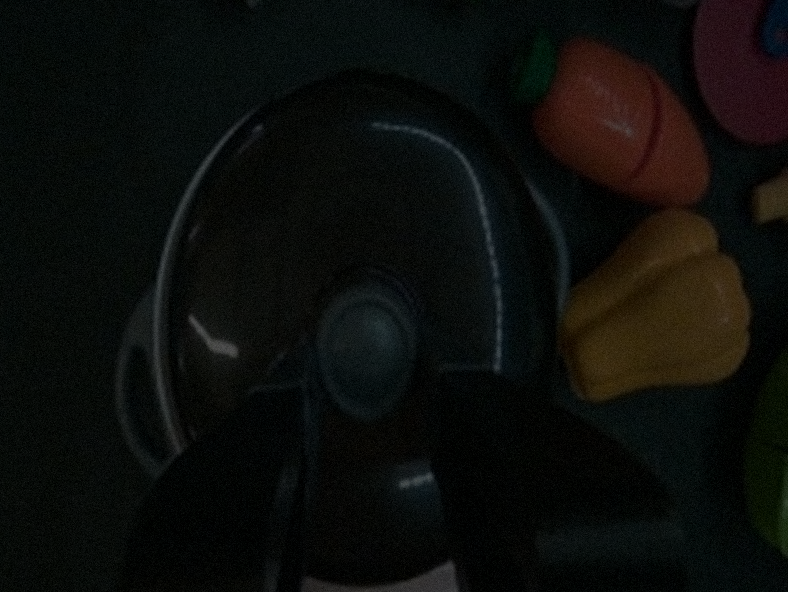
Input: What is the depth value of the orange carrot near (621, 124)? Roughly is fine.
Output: Approximately 8 in.
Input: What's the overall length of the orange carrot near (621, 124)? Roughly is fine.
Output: Approximately 3 in.
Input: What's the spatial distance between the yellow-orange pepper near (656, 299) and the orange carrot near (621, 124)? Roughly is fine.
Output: Approximately 2 in.
